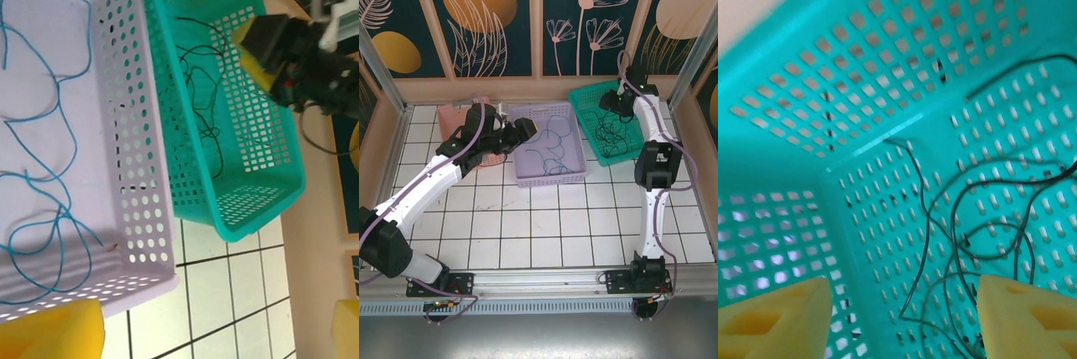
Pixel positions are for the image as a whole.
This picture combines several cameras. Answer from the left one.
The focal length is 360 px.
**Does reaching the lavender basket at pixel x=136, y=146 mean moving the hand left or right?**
Left

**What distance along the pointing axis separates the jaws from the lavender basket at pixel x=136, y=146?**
0.285 metres

